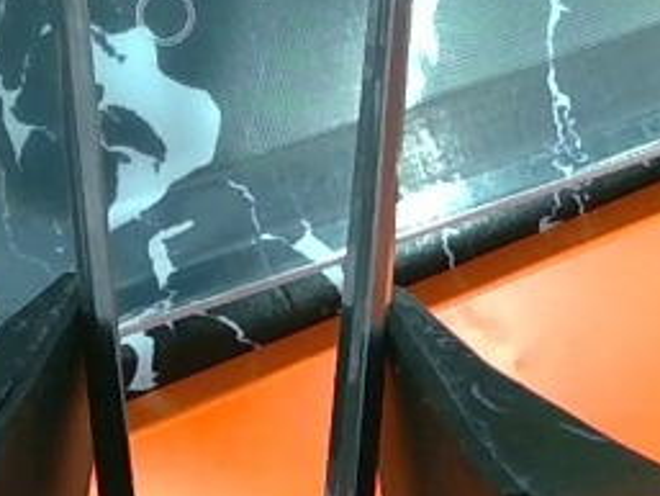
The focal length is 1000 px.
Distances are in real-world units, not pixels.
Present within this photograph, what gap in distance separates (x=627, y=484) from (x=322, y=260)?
4.96 inches

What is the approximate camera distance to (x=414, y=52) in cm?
19.6

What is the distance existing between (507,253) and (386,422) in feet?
0.28

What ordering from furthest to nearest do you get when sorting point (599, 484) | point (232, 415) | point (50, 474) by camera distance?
point (232, 415) > point (50, 474) > point (599, 484)

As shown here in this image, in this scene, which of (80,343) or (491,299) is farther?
(491,299)

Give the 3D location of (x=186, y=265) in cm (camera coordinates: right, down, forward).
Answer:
(-2.9, 0.3, 19.7)

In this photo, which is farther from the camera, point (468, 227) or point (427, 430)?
point (468, 227)

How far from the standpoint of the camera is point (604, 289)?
215 millimetres

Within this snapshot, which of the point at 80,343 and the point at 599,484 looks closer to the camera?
the point at 599,484

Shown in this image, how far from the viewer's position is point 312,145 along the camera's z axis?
0.20 m

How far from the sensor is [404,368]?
114 millimetres

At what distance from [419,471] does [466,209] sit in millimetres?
107

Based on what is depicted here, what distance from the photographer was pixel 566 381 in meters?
0.22

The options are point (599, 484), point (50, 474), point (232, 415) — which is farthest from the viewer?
point (232, 415)

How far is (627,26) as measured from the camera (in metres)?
0.20

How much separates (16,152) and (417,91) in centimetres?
7.9

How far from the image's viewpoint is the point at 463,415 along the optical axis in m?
0.10

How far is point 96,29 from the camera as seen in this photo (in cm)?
18.3

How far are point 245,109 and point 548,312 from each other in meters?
0.08

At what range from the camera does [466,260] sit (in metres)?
0.21

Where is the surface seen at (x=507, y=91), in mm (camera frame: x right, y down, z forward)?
(35, -32, 202)

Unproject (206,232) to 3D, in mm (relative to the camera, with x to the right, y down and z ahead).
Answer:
(-24, -3, 197)
